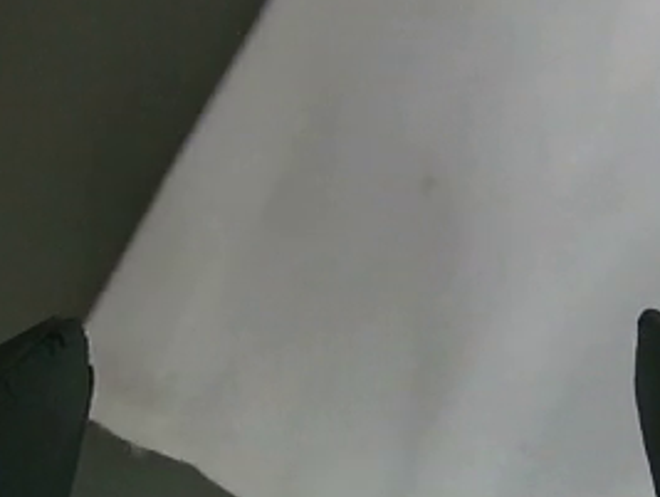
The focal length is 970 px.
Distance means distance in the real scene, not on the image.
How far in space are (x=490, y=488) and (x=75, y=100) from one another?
0.417ft

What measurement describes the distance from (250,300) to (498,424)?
0.062m

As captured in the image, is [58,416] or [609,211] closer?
[58,416]

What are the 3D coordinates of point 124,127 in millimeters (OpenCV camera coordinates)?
(-46, -27, 215)

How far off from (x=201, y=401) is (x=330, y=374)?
29 millimetres

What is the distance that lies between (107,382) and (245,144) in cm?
6.2

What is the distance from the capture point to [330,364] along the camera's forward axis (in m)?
0.217

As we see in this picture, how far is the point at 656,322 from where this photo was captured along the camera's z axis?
0.454 feet

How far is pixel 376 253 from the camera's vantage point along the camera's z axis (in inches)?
8.48

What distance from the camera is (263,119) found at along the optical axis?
0.214 metres

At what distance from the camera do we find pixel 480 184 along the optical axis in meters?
0.214

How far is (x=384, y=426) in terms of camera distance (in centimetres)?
21.8

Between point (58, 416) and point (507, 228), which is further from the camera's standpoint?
point (507, 228)

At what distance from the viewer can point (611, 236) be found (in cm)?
21.3

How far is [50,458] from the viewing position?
5.20 inches

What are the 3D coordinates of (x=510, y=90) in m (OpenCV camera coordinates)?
(0.040, -0.035, 0.212)

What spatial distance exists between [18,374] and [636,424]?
14.6cm

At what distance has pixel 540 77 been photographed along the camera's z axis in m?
0.212

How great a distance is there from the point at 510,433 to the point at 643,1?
10.1 cm

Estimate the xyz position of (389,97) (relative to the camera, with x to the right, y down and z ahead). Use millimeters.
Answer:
(13, -33, 213)

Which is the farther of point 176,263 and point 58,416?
point 176,263
